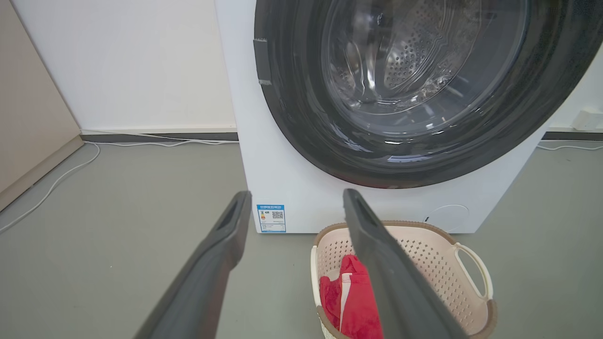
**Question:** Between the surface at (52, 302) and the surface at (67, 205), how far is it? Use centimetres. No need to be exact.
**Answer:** About 44 centimetres, straight-line.

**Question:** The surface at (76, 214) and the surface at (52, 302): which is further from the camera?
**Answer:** I think the surface at (76, 214).

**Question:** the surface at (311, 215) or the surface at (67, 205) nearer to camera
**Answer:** Going with the surface at (311, 215).

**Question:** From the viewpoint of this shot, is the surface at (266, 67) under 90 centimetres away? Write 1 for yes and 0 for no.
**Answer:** 1

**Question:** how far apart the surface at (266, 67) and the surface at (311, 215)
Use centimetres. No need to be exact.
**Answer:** ~37 centimetres

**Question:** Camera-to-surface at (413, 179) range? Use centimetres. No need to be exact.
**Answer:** The depth is 45 centimetres.

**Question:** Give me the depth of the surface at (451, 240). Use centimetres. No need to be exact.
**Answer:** About 48 centimetres from the camera.

